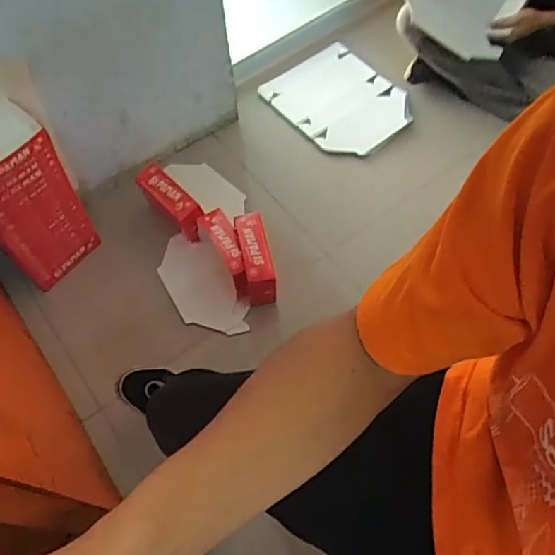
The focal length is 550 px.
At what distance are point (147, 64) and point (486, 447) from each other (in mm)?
920

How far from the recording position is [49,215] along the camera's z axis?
43.33 inches

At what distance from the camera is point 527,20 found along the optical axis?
3.800 ft

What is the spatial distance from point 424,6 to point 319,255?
0.599 metres

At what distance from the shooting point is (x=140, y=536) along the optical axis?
0.274 m

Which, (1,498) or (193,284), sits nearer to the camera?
(1,498)

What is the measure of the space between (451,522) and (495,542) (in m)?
0.036

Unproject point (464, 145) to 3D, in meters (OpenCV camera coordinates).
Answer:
(0.442, -0.312, 1.305)

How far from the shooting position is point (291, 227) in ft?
4.110

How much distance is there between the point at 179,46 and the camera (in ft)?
3.404

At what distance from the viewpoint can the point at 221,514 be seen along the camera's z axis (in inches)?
12.43

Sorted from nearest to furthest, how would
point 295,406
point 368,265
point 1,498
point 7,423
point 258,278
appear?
1. point 295,406
2. point 1,498
3. point 7,423
4. point 258,278
5. point 368,265

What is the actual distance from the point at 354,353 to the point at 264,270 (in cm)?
74.3

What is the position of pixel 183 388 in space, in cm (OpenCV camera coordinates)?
(-11.2, 13.2, 66.2)

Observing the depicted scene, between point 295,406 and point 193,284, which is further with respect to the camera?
point 193,284

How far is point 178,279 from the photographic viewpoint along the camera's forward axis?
1.181 m

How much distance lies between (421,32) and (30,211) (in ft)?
3.048

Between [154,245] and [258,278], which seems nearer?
[258,278]

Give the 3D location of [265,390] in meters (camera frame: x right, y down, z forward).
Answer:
(-0.008, 0.073, 0.357)

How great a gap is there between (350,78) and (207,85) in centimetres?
37.1

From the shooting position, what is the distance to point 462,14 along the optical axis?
1.310 meters

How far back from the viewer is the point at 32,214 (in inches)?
42.03

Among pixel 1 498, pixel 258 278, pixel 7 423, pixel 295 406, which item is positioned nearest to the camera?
pixel 295 406
